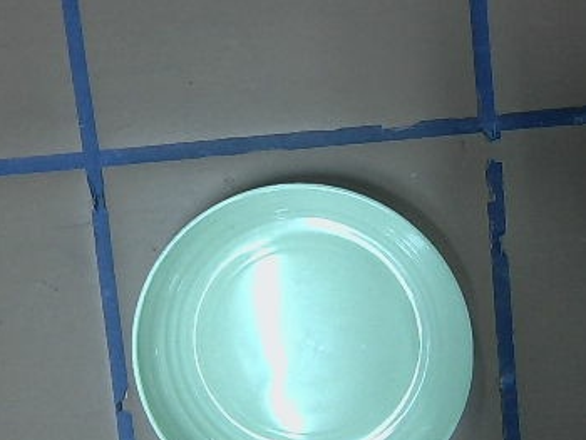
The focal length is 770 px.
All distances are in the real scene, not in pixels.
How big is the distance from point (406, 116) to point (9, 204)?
0.822 feet

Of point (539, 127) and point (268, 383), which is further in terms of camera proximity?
point (268, 383)

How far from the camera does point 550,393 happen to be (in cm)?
46.8

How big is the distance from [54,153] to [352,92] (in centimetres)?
18.6

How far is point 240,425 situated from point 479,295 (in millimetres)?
169

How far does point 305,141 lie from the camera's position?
18.34 inches

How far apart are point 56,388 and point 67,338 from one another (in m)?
0.034

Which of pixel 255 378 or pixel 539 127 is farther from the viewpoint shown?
pixel 255 378

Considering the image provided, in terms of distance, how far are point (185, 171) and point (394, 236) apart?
133 mm

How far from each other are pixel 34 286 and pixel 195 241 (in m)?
0.111

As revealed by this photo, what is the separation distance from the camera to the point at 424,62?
451 millimetres

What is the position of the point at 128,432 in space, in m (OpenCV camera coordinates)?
(-0.105, 0.135, 0.504)

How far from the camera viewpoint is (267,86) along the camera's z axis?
18.28 inches

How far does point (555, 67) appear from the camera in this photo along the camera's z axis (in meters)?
0.443

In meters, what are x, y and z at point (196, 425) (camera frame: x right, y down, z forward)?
(-0.059, 0.128, 0.487)

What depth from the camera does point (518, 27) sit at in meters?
0.442

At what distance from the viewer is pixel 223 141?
0.472 meters

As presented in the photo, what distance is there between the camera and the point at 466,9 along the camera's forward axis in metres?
0.444

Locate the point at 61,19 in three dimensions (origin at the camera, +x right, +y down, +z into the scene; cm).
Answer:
(-13.9, -12.1, 47.4)

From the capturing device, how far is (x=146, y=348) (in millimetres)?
479
